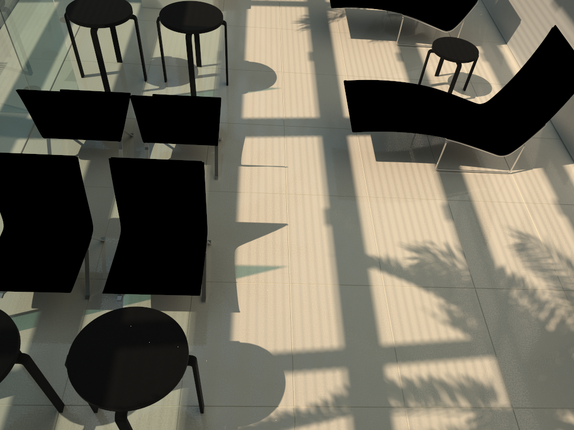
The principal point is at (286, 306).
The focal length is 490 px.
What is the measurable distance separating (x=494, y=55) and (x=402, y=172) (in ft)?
10.3

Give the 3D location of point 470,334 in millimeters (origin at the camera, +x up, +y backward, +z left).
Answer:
(-237, -4025, -1508)

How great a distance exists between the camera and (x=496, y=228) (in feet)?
15.7

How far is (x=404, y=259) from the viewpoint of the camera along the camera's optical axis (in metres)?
4.46

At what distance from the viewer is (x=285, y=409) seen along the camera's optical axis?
3.52 metres

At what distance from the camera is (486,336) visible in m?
4.02

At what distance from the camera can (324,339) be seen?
3898 mm

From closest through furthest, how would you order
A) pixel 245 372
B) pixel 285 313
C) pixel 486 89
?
1. pixel 245 372
2. pixel 285 313
3. pixel 486 89

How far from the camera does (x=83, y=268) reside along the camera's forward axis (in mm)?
4136

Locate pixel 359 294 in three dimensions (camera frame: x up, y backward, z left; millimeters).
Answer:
(95, -4184, -617)

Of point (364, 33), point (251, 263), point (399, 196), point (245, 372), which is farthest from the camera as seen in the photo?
point (364, 33)

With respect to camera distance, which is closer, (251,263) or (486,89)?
(251,263)

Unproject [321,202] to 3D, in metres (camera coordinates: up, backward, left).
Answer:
(1.02, -4.82, -0.34)

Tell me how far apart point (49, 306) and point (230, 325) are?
56.8 inches

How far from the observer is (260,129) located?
5.45 meters

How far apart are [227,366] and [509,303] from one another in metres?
2.50

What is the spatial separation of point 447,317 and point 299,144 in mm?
2540

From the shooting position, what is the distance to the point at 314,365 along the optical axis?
375 centimetres

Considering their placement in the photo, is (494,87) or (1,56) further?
(494,87)

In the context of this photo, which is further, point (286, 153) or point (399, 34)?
point (399, 34)

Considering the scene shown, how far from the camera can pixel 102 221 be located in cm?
447

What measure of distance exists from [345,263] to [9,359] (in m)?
2.73

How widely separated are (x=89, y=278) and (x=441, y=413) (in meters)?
2.93
